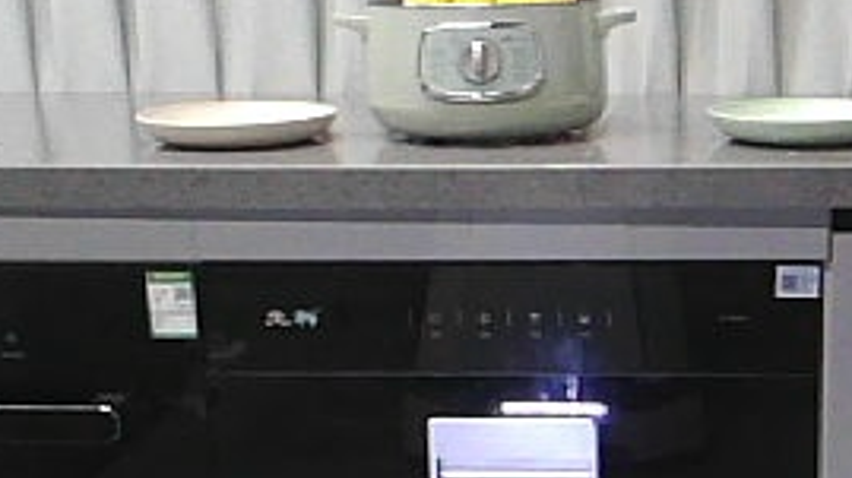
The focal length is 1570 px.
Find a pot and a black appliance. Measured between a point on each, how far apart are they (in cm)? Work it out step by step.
Pot: at (464, 68), depth ~ 150.1 cm
Black appliance: at (498, 473), depth ~ 153.0 cm
Difference in the image plane ~ 39.0 cm
Depth difference = 153.0 - 150.1 = 2.9 cm
Straight-line distance = sqrt(difference in the image plane**2 + depth difference**2) = sqrt(39.0**2 + 2.9**2) = 39.1 cm
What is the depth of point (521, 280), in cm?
147.1
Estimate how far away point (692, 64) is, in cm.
203.9
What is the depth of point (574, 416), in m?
1.509
